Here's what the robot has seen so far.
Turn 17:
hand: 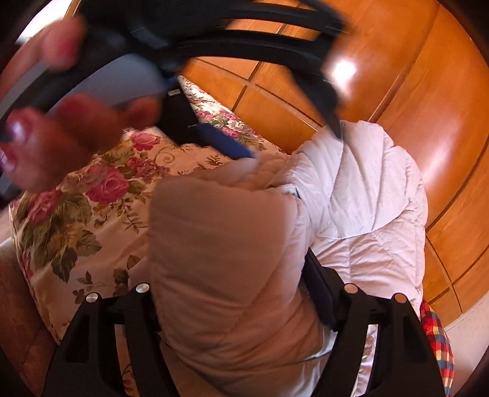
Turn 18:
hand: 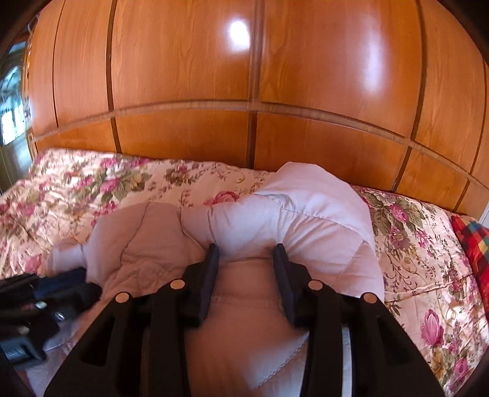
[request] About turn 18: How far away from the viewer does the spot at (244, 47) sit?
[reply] Its depth is about 0.286 meters.
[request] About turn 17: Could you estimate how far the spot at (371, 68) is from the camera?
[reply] Its depth is about 0.345 meters.
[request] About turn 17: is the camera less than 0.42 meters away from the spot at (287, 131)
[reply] no
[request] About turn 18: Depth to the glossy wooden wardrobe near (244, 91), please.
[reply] Its depth is about 0.346 meters.
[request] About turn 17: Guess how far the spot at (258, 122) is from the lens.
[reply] 0.579 meters, roughly.
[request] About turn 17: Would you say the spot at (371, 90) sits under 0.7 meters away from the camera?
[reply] yes
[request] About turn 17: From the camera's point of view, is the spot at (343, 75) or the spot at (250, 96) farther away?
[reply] It would be the spot at (250, 96).
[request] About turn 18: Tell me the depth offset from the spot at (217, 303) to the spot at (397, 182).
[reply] 0.298 meters, approximately.
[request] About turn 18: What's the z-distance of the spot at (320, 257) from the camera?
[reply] Roughly 0.103 meters.
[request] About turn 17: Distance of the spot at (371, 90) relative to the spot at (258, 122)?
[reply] They're about 0.388 meters apart.
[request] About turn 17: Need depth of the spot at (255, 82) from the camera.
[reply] Its depth is about 0.529 meters.
